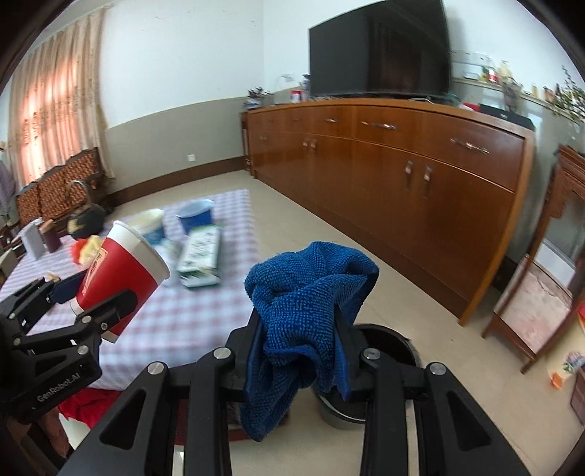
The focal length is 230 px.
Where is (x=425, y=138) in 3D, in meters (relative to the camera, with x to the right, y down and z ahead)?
(0.476, -0.414, 0.640)

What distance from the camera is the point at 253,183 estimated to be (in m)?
2.225

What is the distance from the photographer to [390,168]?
33.22 inches

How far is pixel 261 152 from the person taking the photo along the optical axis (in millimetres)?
2008

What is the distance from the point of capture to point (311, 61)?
1.301 metres

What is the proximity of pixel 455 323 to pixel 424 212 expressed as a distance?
0.472 m

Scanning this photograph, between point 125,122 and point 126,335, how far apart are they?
279.3 cm

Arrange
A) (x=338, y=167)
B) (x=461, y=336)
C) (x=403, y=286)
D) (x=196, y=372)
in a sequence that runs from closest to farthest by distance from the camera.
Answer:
(x=196, y=372) → (x=461, y=336) → (x=403, y=286) → (x=338, y=167)

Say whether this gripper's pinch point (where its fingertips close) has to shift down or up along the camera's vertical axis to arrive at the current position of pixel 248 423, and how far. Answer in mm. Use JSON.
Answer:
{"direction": "down", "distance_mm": 38}

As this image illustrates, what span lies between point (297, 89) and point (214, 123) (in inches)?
43.82

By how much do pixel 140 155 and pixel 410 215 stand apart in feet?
9.111

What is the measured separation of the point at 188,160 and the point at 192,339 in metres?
2.732

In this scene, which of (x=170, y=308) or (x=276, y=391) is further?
(x=170, y=308)

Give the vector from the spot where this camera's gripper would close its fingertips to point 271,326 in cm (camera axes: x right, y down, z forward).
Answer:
(-1.1, -0.6, -4.2)

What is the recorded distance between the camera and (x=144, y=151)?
2020 millimetres

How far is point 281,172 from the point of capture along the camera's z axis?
1764 mm

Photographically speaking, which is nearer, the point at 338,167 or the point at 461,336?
the point at 461,336

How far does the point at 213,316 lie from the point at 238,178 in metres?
2.434

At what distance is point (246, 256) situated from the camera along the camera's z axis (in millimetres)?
365

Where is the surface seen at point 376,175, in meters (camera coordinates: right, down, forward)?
(0.370, -0.347, 0.928)

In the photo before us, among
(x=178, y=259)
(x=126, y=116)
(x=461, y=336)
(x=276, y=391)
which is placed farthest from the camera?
(x=126, y=116)

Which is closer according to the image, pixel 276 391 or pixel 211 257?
pixel 276 391

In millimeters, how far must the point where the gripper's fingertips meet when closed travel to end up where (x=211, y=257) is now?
210

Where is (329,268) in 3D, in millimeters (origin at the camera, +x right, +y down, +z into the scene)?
(19, 9, 121)

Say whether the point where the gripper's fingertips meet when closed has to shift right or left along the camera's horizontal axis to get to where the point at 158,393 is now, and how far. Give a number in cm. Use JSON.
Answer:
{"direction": "left", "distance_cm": 4.3}

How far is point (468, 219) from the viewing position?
0.600 metres

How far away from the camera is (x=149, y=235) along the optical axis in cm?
32.4
